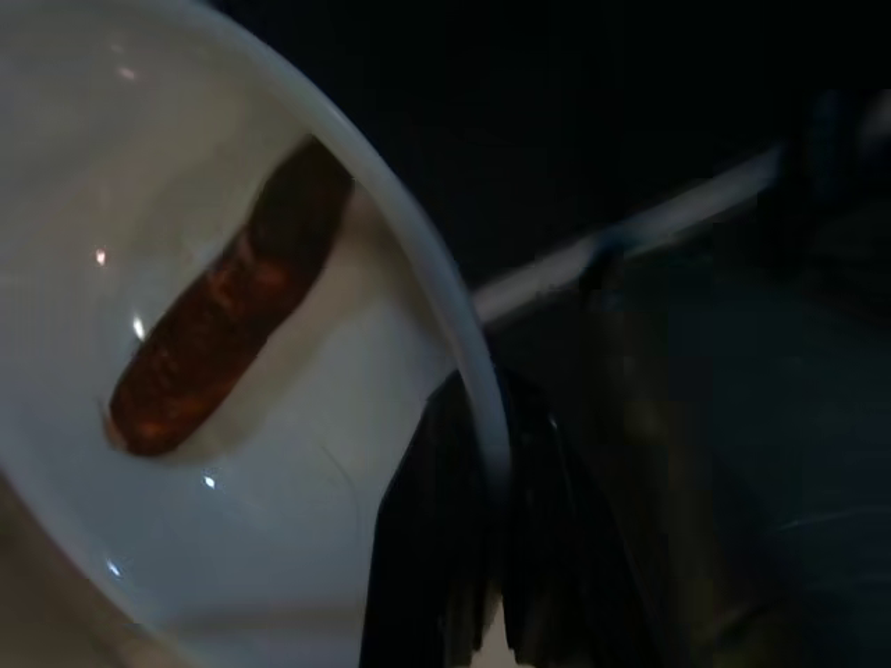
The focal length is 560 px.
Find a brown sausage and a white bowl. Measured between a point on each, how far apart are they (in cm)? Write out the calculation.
Brown sausage: pixel (209, 337), depth ~ 13.6 cm
White bowl: pixel (181, 525), depth ~ 16.0 cm
Gap in the image plane ~ 5.8 cm
Depth gap = 16.0 - 13.6 = 2.4 cm
Distance = sqrt(gap in the image plane**2 + depth gap**2) = sqrt(5.8**2 + 2.4**2) = 6.3 cm
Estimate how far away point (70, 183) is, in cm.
13.4
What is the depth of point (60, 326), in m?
0.151
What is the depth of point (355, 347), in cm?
12.6
